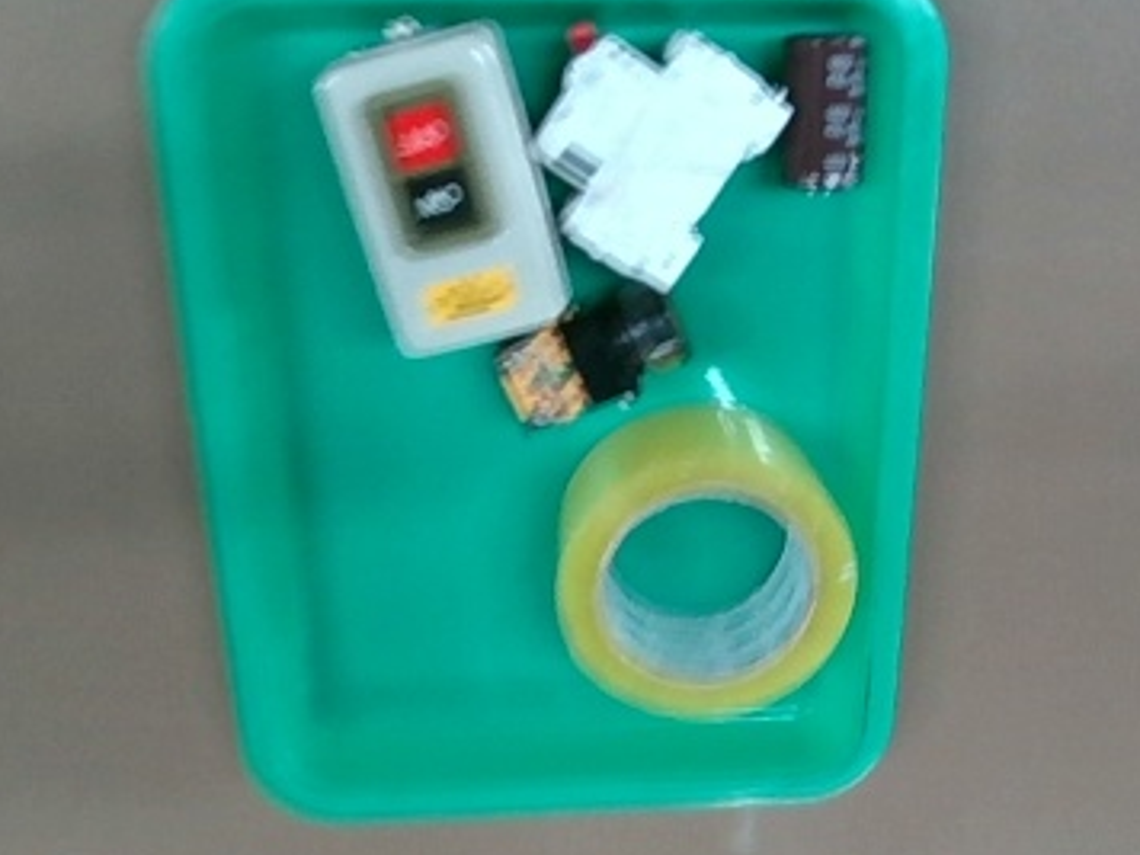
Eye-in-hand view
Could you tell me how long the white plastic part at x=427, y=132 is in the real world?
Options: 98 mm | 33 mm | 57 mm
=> 98 mm
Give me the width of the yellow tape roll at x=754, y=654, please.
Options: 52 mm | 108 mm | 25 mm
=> 108 mm
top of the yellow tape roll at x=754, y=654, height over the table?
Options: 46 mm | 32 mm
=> 46 mm
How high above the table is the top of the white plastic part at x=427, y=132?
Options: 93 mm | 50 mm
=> 50 mm
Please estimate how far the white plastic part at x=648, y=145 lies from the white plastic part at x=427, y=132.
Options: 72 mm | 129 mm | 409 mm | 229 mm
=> 72 mm
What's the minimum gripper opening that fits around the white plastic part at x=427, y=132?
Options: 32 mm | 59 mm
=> 59 mm
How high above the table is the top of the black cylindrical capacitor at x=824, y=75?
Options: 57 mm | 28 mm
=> 28 mm
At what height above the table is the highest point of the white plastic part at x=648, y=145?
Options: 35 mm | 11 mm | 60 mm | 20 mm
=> 35 mm
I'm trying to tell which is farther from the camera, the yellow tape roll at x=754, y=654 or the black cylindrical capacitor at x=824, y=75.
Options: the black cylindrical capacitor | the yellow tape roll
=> the yellow tape roll
